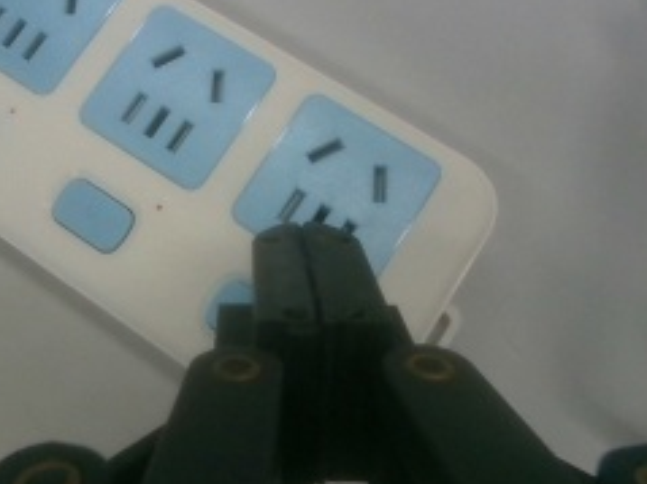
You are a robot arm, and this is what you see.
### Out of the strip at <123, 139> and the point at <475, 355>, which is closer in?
strip at <123, 139>

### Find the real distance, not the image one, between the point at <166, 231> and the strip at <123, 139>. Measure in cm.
2.4

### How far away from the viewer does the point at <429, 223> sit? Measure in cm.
12.9

